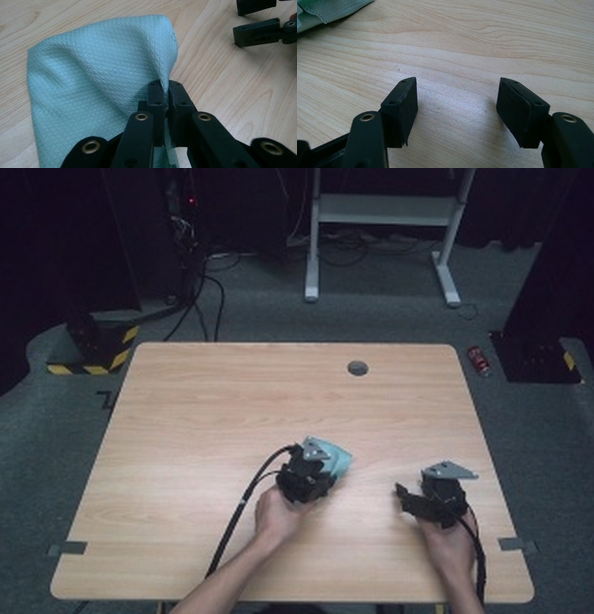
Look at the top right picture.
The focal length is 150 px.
* **nearer of the surface at (403,13) and the cloth at pixel (321,10):** cloth at pixel (321,10)
* **the surface at (428,125) camera depth (centimetres):** 10.1
* **the surface at (508,43) depth (from camera) (centimetres):** 13.7
